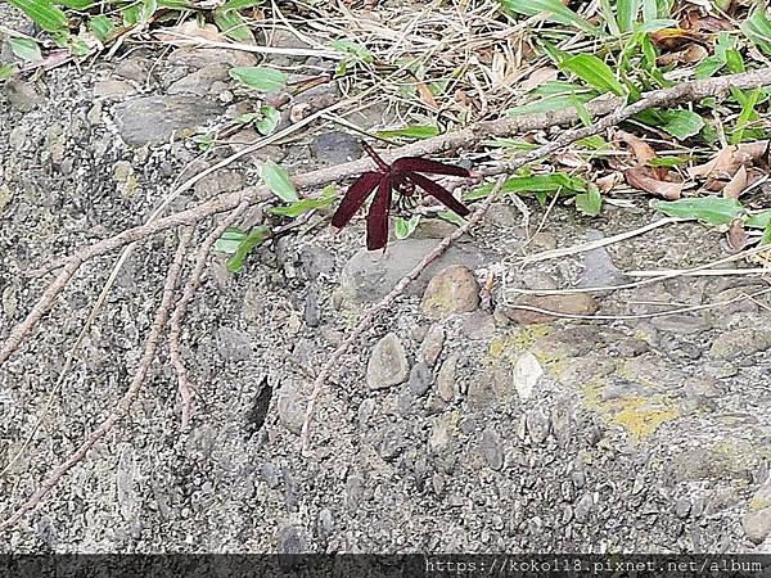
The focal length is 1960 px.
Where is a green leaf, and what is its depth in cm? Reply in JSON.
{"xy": [533, 185], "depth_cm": 94.5}
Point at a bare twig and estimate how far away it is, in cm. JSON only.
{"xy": [184, 307], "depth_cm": 92.7}
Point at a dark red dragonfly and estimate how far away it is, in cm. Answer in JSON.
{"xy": [386, 188], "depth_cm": 89.8}
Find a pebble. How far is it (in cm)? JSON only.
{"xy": [398, 263], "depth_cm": 91.9}
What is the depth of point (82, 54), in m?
1.135
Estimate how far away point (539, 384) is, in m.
0.835
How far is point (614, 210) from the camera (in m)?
0.955
